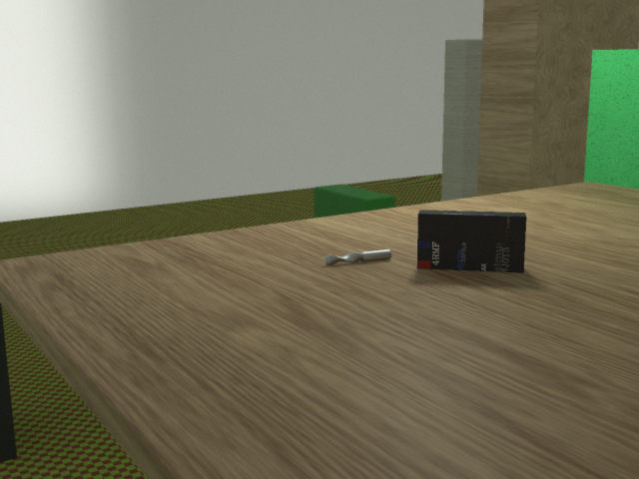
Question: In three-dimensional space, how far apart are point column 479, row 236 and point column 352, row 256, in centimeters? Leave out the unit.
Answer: 16

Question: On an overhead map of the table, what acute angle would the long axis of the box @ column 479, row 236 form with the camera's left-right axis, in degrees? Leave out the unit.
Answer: 11

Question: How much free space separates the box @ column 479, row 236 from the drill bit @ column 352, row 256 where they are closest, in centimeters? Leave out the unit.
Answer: 4

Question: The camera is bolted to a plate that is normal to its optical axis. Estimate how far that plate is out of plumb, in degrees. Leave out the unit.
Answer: 13

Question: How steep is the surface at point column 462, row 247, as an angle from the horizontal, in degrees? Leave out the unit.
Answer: 90

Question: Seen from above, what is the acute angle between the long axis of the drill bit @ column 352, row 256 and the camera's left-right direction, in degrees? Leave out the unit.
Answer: 20

